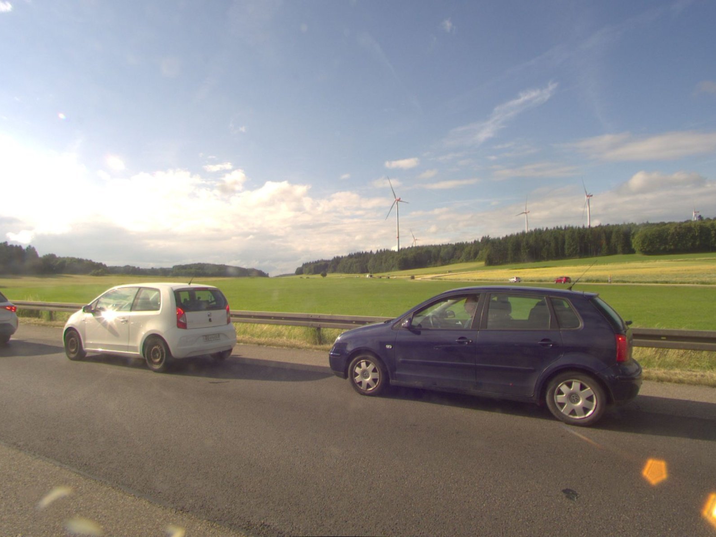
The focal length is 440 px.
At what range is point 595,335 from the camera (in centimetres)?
471

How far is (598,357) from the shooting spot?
15.2 feet

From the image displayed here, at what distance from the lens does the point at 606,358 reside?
4612 millimetres

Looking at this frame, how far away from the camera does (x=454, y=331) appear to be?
22.3 feet

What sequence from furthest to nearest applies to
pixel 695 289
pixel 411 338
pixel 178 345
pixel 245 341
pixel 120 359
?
pixel 695 289 → pixel 245 341 → pixel 120 359 → pixel 178 345 → pixel 411 338

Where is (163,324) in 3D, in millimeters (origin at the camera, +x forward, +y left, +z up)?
(7152, 3251, -898)

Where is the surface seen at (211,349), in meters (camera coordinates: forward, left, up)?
(7.62, 2.59, -1.37)

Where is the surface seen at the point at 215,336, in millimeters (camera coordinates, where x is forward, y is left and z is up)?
(7775, 2590, -1183)

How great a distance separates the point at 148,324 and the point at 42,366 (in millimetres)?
2179

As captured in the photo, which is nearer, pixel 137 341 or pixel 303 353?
pixel 137 341

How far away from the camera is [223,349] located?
794cm

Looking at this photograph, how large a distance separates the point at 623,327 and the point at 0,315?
39.9ft

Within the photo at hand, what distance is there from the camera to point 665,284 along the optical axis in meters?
81.3

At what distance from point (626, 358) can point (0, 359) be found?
10.2m

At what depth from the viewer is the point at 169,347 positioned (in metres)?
6.99

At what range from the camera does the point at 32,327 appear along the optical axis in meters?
13.9

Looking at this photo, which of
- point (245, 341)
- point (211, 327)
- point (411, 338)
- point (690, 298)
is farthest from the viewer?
point (690, 298)

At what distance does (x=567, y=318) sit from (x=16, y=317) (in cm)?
1168

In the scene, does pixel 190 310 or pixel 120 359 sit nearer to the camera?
pixel 190 310

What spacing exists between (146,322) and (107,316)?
173 cm

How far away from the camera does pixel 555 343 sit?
4807 mm

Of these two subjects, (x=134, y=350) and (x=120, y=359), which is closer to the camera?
(x=134, y=350)

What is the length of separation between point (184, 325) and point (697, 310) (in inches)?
1681
